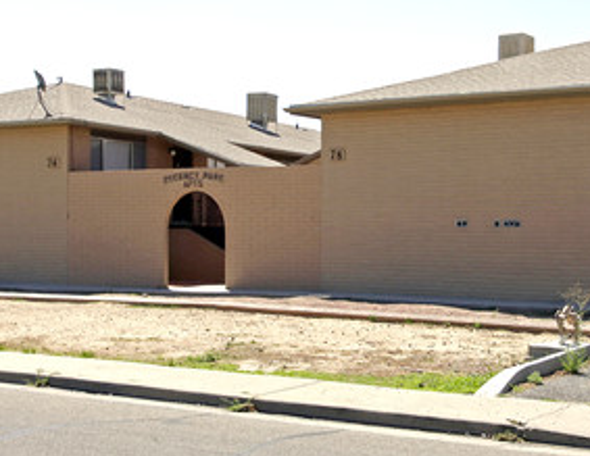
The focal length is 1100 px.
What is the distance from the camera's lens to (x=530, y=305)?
2177 cm

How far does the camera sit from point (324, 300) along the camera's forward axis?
2380 centimetres

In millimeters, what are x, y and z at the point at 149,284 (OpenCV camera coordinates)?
(-3766, 1458, 28929)

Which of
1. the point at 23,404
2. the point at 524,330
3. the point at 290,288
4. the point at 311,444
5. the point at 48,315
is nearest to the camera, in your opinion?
the point at 311,444

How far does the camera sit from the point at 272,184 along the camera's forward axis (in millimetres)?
26873

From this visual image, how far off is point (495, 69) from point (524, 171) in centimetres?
314

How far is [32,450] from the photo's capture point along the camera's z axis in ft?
29.1

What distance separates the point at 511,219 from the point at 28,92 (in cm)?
1775

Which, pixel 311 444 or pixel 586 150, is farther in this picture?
pixel 586 150

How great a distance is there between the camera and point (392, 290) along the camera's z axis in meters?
24.6

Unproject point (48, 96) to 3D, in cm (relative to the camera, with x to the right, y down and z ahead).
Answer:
(-725, -389, 3313)

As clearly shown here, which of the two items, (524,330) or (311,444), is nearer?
(311,444)

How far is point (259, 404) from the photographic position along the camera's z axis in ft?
35.9

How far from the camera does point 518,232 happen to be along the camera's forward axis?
22.6m

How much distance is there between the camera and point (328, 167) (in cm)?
2550

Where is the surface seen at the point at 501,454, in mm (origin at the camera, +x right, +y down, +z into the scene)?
(1655, 1822, 8732)

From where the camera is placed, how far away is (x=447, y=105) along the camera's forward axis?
76.9 feet

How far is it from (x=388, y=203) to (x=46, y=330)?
8.83 metres

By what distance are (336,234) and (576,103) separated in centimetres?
655

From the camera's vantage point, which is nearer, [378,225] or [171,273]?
[378,225]

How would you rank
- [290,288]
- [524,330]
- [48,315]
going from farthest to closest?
[290,288] → [48,315] → [524,330]

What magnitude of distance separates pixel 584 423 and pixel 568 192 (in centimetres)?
1290

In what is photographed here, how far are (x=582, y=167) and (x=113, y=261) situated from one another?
13.3 m
